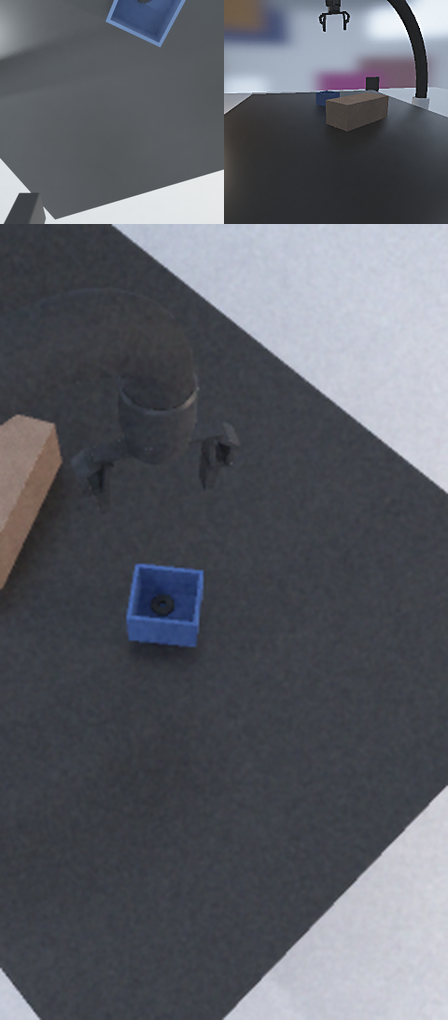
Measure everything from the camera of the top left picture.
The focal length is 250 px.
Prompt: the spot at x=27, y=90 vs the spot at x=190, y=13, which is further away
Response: the spot at x=27, y=90

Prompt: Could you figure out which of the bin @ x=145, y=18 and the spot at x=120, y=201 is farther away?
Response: the spot at x=120, y=201

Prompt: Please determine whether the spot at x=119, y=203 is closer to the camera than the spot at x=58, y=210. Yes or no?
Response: no

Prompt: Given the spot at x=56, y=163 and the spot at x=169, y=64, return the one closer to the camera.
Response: the spot at x=169, y=64

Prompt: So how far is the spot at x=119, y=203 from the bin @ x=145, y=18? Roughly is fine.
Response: 1363 millimetres

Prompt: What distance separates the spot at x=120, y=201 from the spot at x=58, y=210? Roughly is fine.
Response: 946 millimetres

